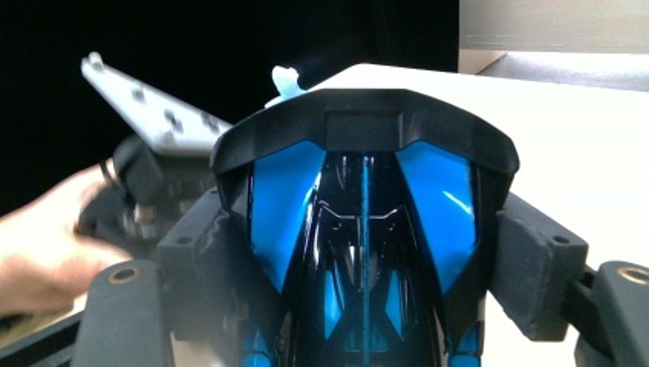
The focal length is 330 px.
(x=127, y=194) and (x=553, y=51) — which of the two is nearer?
(x=127, y=194)

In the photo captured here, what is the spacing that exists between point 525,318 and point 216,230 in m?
0.067

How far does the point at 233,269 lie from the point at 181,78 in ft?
2.153

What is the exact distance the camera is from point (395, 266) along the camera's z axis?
0.247 feet

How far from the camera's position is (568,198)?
10.32 inches

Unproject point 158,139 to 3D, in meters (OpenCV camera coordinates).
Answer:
(-0.071, -0.019, 0.143)

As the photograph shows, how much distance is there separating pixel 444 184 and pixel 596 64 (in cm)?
169.5

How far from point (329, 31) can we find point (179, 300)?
922 mm

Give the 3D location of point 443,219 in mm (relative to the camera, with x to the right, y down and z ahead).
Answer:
(26, 8, 73)

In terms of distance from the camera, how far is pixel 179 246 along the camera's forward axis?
0.062 metres

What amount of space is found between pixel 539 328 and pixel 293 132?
6.4 cm

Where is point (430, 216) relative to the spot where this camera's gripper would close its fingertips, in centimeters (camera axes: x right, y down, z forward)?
(1.5, 0.1, -3.9)

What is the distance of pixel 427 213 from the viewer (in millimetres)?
73

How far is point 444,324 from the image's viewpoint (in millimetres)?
77

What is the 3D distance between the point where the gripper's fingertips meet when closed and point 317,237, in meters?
0.040

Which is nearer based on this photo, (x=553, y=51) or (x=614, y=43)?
(x=614, y=43)

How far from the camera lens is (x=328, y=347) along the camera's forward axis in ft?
0.248

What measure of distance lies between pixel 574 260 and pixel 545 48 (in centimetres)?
170.0

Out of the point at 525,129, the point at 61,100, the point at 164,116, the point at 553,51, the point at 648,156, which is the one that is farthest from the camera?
the point at 553,51

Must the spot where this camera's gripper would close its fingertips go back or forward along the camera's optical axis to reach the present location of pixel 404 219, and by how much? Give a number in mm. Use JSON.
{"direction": "back", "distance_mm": 39}

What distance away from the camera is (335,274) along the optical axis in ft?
0.249

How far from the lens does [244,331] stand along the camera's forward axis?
0.072m

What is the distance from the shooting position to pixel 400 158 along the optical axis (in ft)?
0.237

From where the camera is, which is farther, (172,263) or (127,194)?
(127,194)

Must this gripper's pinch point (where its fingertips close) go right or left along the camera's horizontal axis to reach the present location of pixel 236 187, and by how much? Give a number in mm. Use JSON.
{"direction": "left", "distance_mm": 28}

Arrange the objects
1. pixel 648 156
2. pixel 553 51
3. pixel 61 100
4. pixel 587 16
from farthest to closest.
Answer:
pixel 553 51 → pixel 587 16 → pixel 61 100 → pixel 648 156

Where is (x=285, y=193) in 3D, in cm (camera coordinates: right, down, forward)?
(-0.9, 0.2, 7.4)
